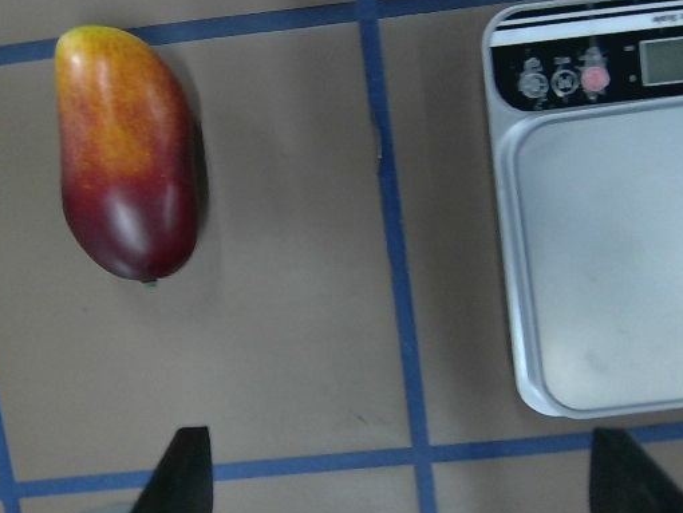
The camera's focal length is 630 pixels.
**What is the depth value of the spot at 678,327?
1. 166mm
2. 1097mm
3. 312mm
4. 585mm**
3.

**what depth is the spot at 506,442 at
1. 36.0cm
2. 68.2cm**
1.

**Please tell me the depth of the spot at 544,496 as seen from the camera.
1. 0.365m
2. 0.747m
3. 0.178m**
1.

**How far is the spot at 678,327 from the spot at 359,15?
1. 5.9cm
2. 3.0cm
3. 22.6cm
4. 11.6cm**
3.

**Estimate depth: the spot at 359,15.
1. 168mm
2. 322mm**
2.

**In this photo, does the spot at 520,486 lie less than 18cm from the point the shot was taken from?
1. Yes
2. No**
2.

